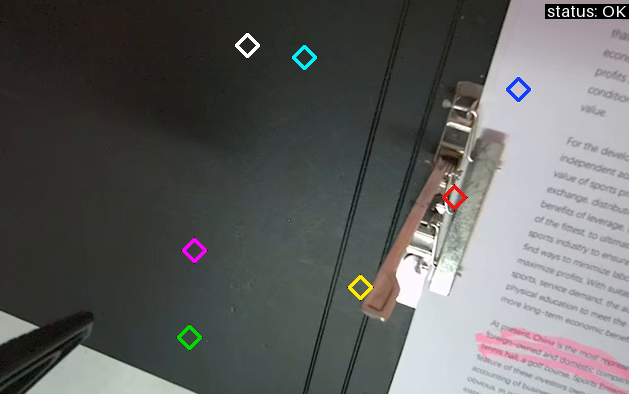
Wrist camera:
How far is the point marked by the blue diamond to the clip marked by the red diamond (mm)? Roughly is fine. 48 mm.
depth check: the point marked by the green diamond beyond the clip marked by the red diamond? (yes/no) Yes.
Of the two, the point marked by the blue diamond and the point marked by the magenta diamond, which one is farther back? The point marked by the magenta diamond.
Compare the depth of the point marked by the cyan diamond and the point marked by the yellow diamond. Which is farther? The point marked by the yellow diamond.
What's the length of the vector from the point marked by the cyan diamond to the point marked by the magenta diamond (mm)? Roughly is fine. 112 mm.
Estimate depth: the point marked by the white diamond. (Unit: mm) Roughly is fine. 184 mm.
